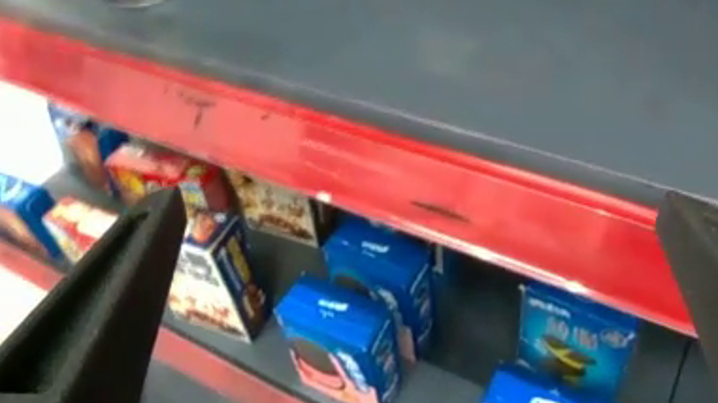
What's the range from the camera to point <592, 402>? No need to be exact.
18 in.

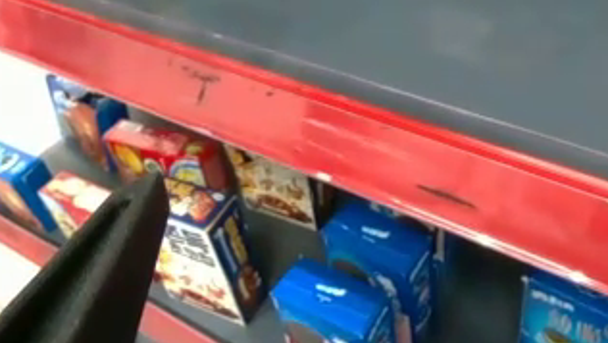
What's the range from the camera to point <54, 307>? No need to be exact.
4 in.

